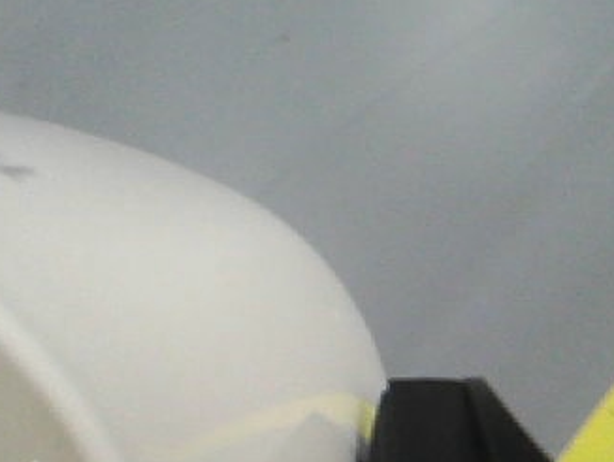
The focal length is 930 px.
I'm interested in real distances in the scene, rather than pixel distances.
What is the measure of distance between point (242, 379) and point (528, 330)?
1146 millimetres

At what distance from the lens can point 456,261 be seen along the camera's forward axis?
1.256m

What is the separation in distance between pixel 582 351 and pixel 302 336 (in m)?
1.126

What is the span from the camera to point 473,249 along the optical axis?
1255mm

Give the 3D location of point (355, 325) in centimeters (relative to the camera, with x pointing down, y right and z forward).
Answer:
(1.4, 0.7, 13.7)

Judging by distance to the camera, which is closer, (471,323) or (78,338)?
(78,338)

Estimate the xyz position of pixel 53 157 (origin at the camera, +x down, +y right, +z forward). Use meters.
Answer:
(-0.009, -0.031, 0.113)

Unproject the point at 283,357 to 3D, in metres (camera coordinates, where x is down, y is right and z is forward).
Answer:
(0.015, -0.003, 0.109)

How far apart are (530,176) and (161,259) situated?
4.020 ft

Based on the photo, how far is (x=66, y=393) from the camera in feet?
0.245

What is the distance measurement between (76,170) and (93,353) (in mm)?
38

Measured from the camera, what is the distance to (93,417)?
0.075 m

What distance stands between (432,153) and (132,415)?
126.8 cm

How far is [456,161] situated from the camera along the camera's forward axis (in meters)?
1.309

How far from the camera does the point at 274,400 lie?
0.102 metres

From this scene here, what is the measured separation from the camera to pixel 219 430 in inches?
3.51

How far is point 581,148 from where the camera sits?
1.295 m

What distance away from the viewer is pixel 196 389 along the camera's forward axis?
9.0 cm

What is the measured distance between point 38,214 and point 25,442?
84 millimetres

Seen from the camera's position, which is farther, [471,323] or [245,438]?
[471,323]
